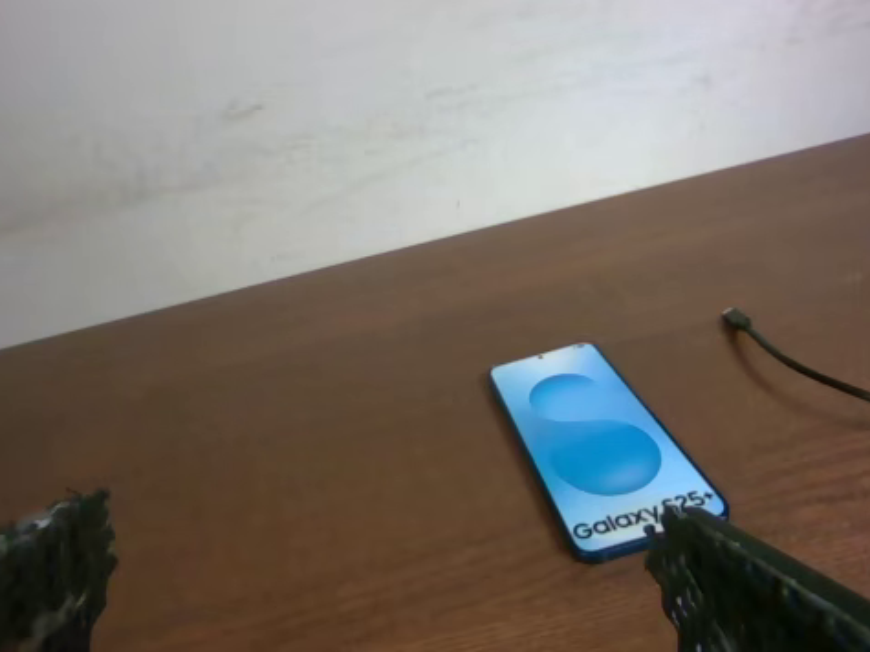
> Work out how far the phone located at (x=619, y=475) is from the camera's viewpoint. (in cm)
30.5 cm.
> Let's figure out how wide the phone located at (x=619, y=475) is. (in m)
roughly 0.075 m
